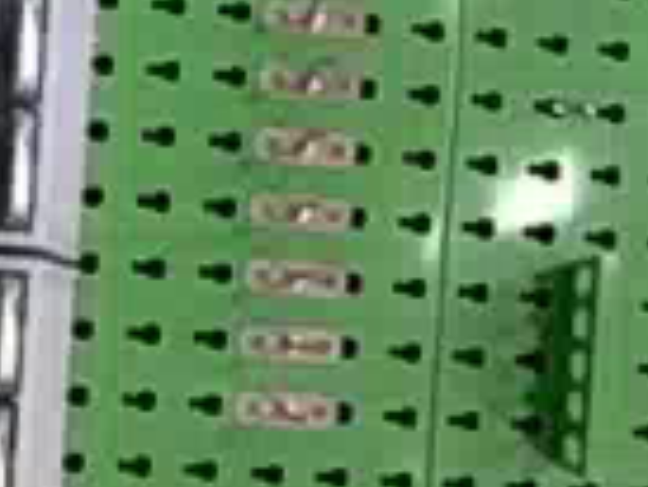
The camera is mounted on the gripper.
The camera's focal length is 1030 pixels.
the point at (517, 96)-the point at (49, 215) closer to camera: point at (49, 215)
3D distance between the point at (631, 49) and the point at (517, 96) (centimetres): 10.0
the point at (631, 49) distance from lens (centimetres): 82.4
